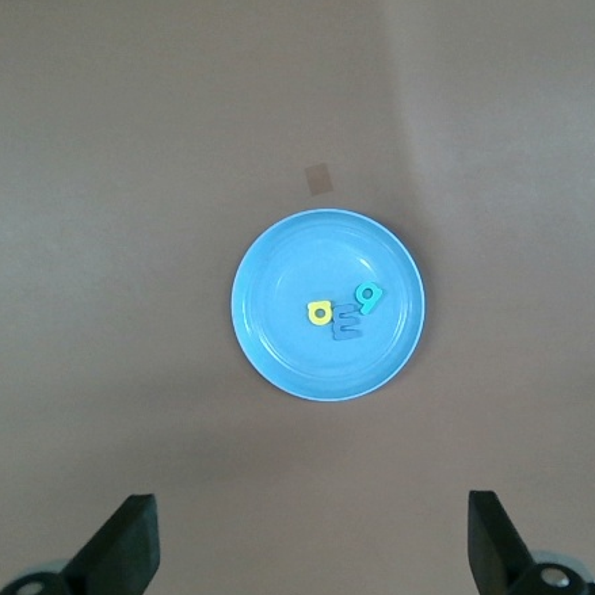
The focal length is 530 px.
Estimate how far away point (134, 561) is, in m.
0.134
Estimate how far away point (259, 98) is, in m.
0.543
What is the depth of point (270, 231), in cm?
53.1
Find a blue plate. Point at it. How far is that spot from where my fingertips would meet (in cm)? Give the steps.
Where the fingertips would meet: at (315, 502), depth ≈ 16.4 cm
Blue plate: at (315, 256), depth ≈ 55.3 cm
Ahead = object depth - fingertip depth = 55.3 - 16.4 = 38.9 cm
Right of the fingertips ≈ -2.5 cm
Down from the fingertips ≈ -11.2 cm
Straight-line distance = √(ahead² + right² + down²) = √(38.9² + (-2.5)² + (-11.2)²) = 40.6 cm
